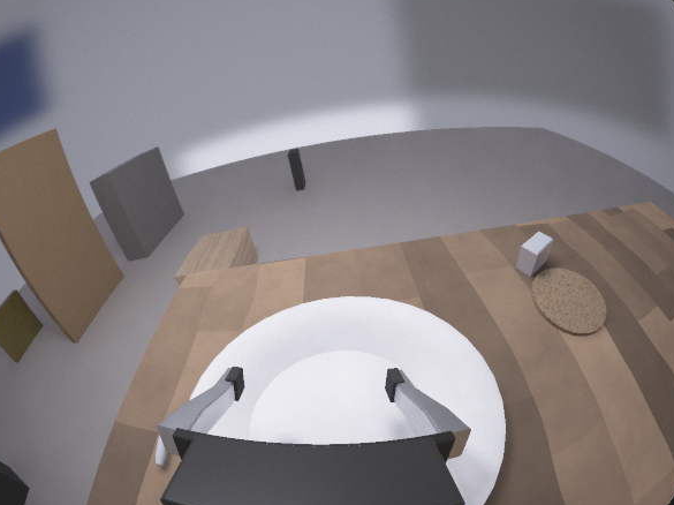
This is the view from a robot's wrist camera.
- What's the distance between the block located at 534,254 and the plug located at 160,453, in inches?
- ~14.5 inches
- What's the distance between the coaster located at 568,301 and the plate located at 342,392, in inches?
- ~9.0 inches
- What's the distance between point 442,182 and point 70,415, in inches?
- ~120.5 inches
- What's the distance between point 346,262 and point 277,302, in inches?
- ~3.6 inches
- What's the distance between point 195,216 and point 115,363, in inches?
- ~70.3 inches
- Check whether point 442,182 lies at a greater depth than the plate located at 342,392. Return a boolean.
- true
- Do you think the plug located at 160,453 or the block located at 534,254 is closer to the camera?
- the plug
